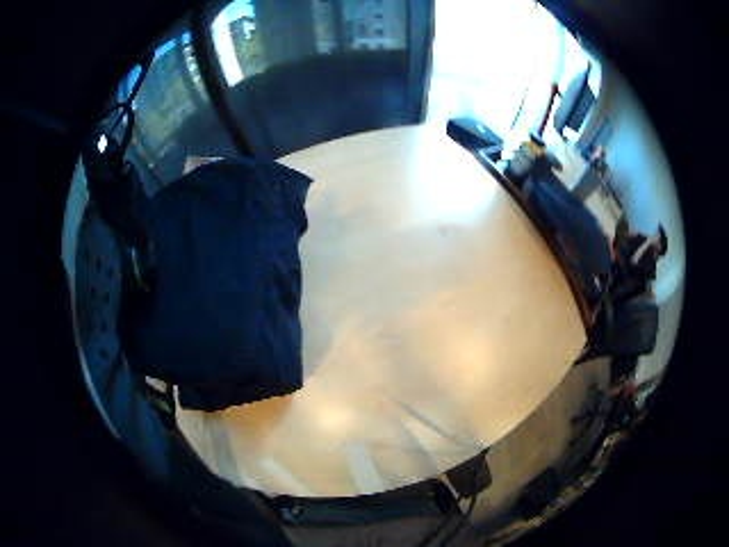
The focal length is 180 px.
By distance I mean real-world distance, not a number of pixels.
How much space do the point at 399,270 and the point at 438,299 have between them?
65mm

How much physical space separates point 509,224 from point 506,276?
99mm

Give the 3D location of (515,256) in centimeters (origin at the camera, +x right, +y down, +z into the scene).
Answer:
(24.3, 1.2, 23.5)

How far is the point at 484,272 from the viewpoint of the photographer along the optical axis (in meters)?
0.229

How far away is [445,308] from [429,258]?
72mm

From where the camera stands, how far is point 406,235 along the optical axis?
253 millimetres

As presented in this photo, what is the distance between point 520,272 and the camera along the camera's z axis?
8.83 inches

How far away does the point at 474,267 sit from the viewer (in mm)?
232

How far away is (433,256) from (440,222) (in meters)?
0.058

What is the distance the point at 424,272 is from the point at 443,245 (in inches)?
2.00

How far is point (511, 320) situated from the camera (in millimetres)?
200

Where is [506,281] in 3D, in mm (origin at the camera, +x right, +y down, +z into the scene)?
(211, 49, 221)

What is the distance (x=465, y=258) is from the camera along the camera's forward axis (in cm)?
23.7

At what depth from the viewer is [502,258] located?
0.771 ft

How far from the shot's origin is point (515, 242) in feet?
0.798

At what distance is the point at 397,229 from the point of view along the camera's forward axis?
0.258 m

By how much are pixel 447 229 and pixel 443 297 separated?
103 millimetres

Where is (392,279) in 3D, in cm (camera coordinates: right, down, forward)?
(3.3, 4.0, 22.9)
